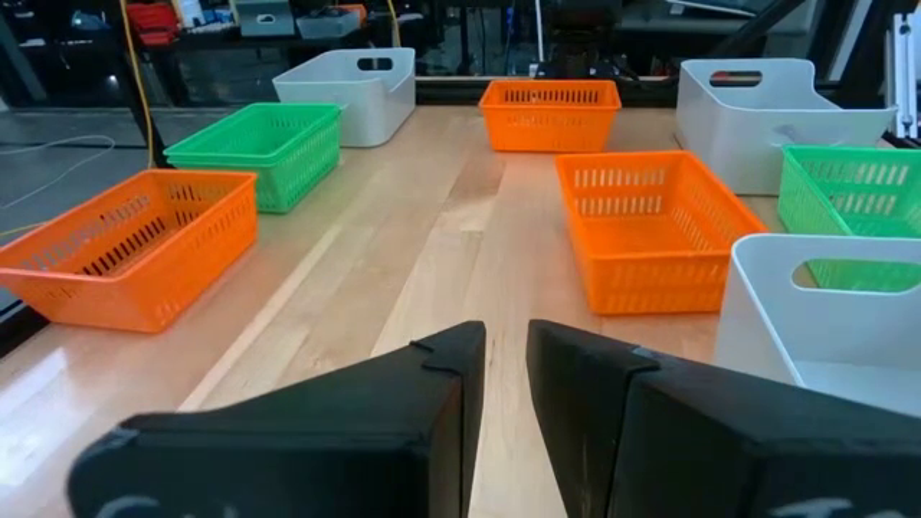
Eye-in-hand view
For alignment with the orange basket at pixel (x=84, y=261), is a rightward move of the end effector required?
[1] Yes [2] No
2
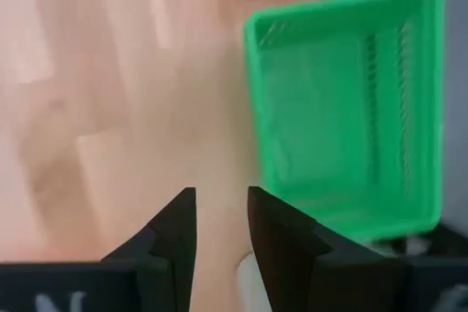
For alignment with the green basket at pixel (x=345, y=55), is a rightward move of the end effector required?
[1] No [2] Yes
2
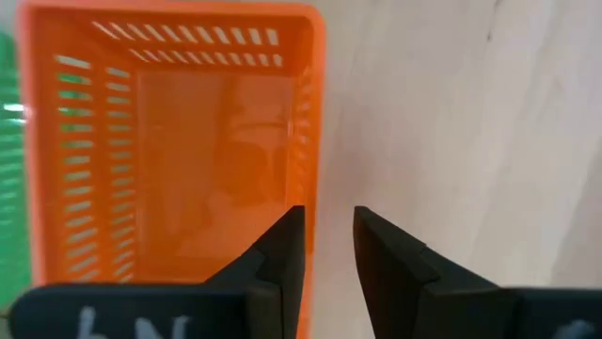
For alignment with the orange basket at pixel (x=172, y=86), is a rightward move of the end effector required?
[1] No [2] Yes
1
